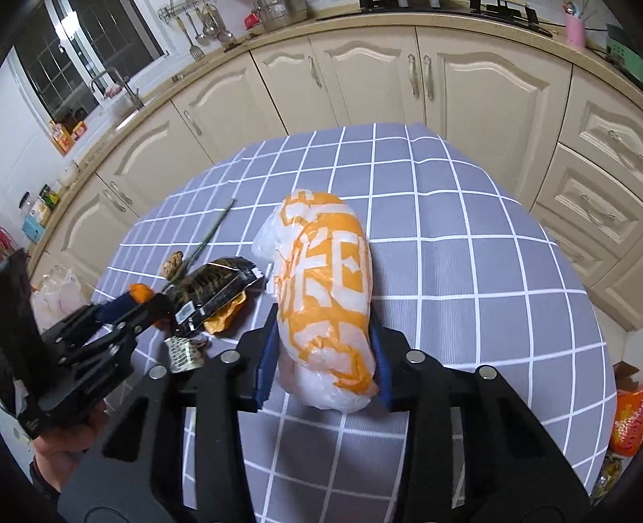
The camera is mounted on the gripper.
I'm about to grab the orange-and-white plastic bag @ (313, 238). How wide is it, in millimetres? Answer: 39
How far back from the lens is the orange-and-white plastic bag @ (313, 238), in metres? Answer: 0.113
